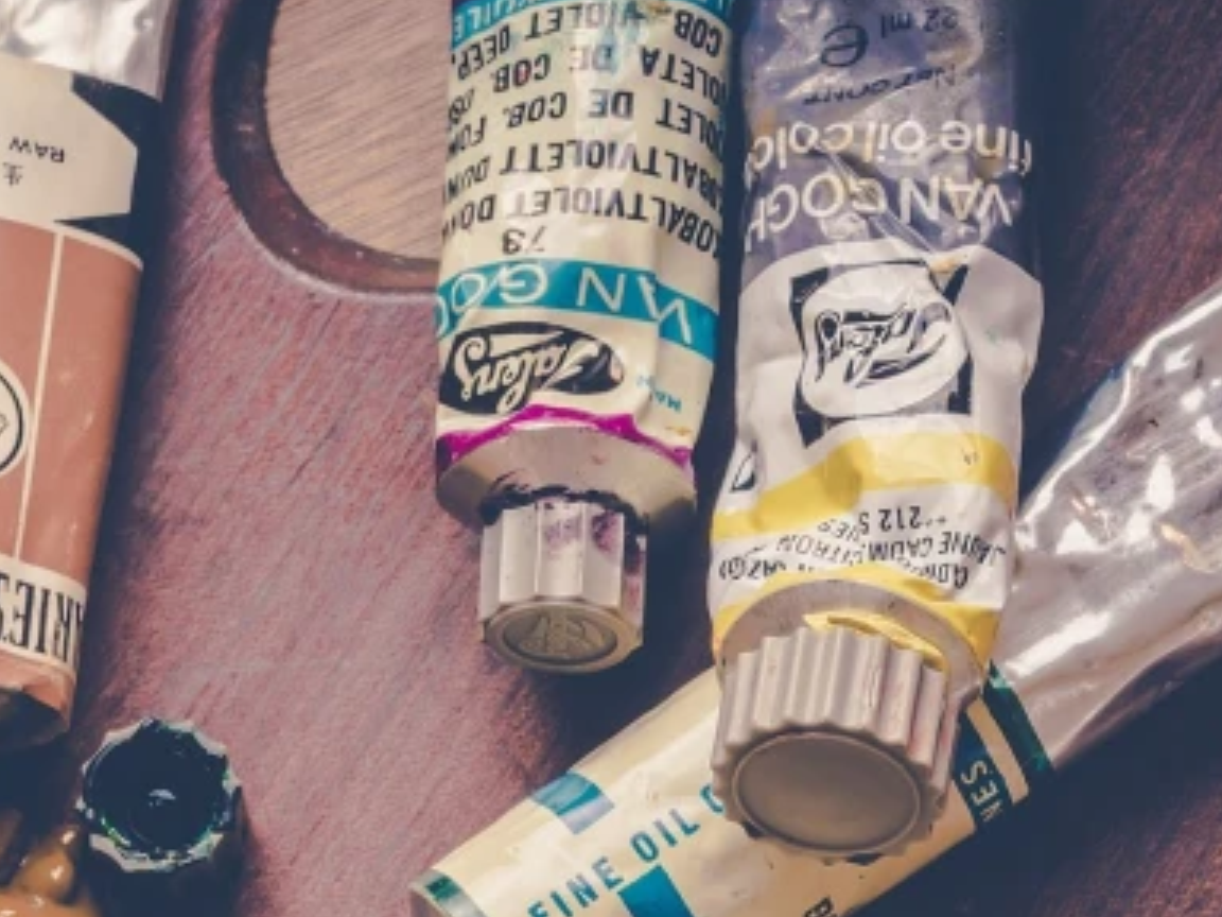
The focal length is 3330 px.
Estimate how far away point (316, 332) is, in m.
0.28
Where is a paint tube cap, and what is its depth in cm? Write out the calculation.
Location: (835, 740)
Edges: (717, 724), (949, 759)
Size in the image = sqrt((949 - 717)**2 + (759 - 724)**2) = 235 px
Real size ~ 1.7 cm
Distance = focal length * real size / size in the image = 3330 * 1.7 / 235 = 24.1 cm
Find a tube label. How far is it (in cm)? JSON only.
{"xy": [883, 288], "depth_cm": 25.2}
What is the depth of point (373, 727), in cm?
27.6
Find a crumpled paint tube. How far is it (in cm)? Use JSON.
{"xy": [1089, 641], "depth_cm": 25.7}
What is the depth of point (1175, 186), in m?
0.28
